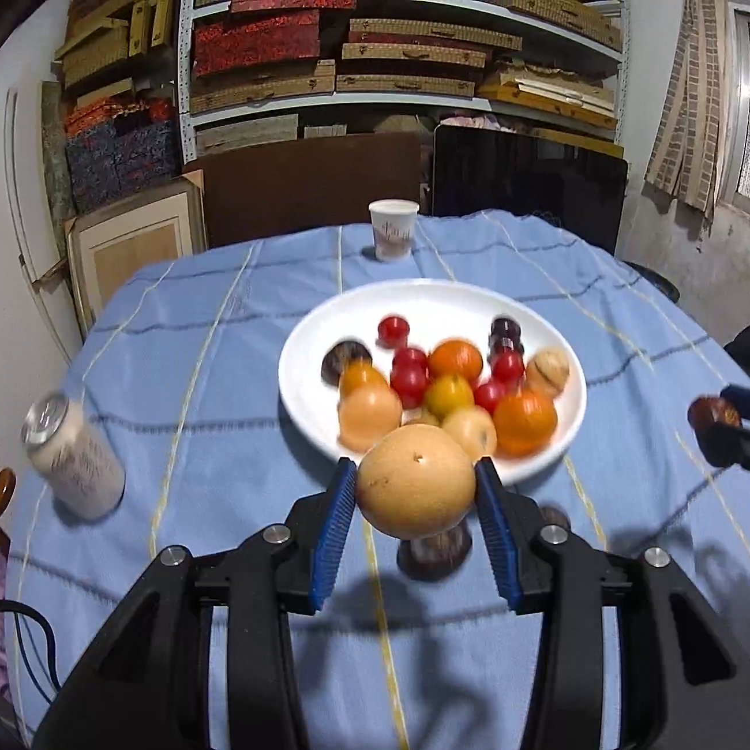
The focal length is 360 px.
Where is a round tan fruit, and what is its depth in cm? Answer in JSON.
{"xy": [417, 483], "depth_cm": 10.0}
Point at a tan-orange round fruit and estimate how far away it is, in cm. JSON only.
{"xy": [526, 415], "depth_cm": 22.4}
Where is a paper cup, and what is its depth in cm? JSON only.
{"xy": [391, 217], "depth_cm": 45.2}
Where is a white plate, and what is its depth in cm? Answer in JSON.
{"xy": [439, 311], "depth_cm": 37.6}
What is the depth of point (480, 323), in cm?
36.7
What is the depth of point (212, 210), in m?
1.028
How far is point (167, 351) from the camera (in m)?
0.330
